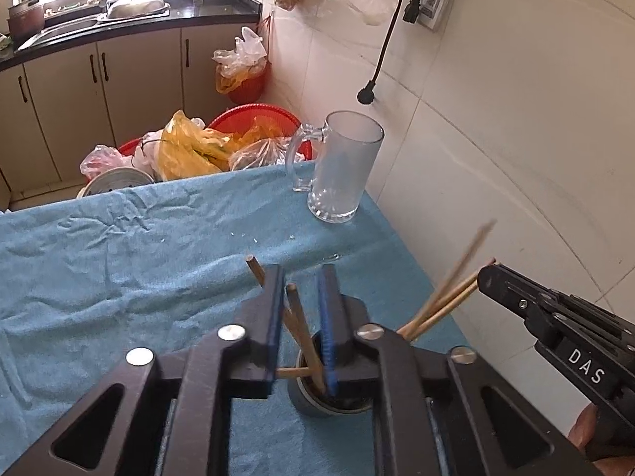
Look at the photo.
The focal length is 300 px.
**how far away is the wooden chopstick @ (425,314) from the camera in this shot
Roughly is fine.**
Around 204 mm.

**Any idea how wide the cup @ (332,184) is? Roughly is fine.**
Around 117 mm.

